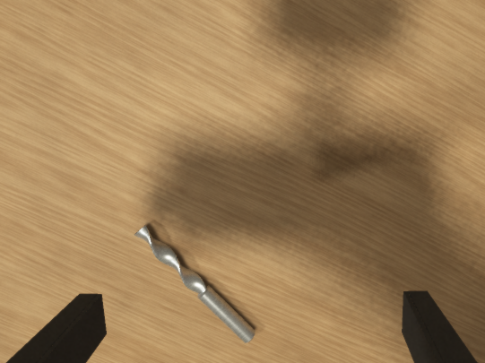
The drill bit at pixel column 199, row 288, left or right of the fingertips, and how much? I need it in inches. Left: 1.6 inches.
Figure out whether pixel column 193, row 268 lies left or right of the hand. Left.
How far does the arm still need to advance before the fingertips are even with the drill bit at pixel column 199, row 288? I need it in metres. About 0.094 metres.
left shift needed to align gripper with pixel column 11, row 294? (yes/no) Yes.
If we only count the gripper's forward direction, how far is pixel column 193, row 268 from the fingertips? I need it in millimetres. About 101 millimetres.
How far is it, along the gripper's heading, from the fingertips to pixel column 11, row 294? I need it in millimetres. About 99 millimetres.
